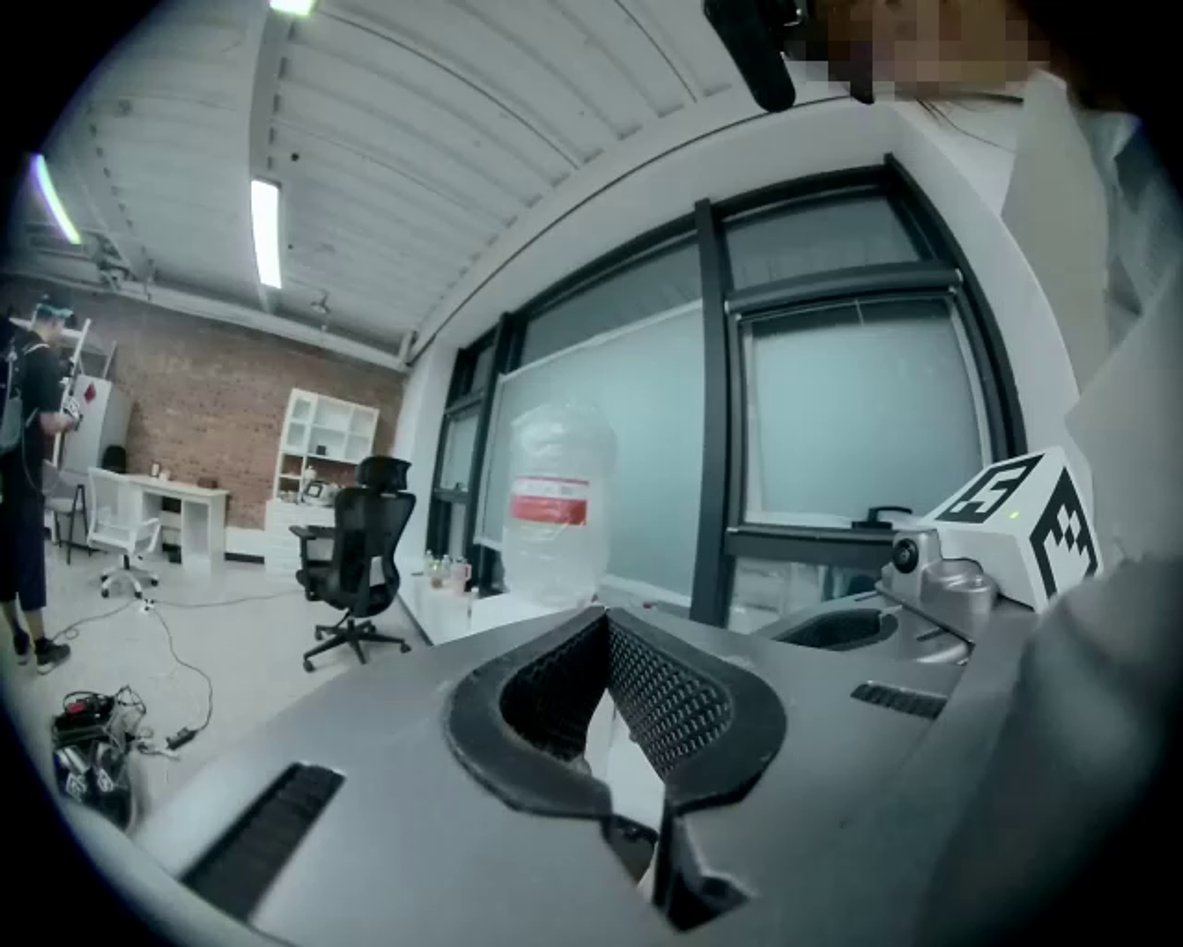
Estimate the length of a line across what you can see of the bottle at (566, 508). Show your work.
Real size ~ 24.4 cm
Opposite edges: (507, 504), (610, 512)
Apparent size = sqrt((610 - 507)**2 + (512 - 504)**2) = 103 px
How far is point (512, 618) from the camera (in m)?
0.583
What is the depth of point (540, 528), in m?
0.594
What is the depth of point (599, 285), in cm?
159.5
